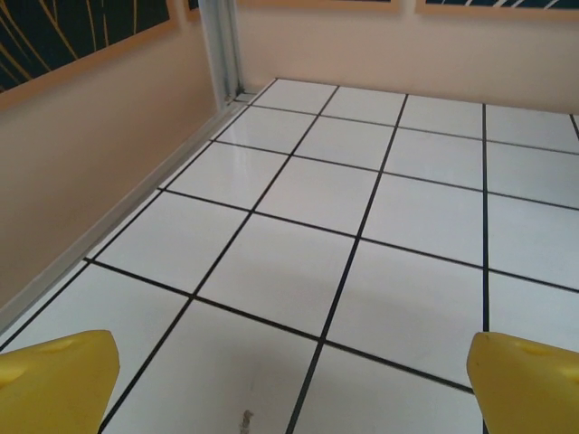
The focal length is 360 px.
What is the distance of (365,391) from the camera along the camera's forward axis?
0.686 ft

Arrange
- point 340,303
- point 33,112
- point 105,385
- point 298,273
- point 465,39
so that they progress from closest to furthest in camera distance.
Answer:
point 105,385 < point 340,303 < point 298,273 < point 33,112 < point 465,39

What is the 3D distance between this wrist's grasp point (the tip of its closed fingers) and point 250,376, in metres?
0.14

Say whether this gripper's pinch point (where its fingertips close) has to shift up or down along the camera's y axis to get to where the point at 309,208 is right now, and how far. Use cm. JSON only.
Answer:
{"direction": "up", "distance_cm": 4.4}

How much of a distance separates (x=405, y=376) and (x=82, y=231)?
1.093ft

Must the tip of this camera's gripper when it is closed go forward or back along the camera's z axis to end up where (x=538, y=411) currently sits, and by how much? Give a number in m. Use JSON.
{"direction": "back", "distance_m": 0.024}

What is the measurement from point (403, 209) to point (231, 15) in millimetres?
390

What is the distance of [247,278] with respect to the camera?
274 millimetres

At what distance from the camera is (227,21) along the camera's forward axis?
51.7 cm

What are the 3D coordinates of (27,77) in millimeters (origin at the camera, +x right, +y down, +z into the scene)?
(-219, -119, 298)

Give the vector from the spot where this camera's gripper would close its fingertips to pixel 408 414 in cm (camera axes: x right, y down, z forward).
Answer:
(6.6, 7.5, 10.5)

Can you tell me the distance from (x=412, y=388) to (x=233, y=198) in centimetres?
22.1

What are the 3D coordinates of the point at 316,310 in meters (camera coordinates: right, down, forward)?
(0.020, 0.064, 0.251)

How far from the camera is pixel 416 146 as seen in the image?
40.3cm

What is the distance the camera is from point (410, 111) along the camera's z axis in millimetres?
463

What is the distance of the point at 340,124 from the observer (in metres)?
0.45

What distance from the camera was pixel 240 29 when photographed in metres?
0.53

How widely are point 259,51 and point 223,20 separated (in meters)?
0.07

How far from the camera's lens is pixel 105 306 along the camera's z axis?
25.9 cm

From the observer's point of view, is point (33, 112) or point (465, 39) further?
point (465, 39)

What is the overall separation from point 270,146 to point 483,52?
29.2 centimetres

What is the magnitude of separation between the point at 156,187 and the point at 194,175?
0.05 metres

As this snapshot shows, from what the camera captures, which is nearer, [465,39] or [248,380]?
[248,380]

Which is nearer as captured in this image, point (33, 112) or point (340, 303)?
point (340, 303)

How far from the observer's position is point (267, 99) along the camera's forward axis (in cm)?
50.8

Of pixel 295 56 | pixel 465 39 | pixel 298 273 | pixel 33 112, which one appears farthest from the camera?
pixel 295 56

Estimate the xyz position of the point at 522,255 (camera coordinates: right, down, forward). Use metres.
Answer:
(0.185, 0.029, 0.280)
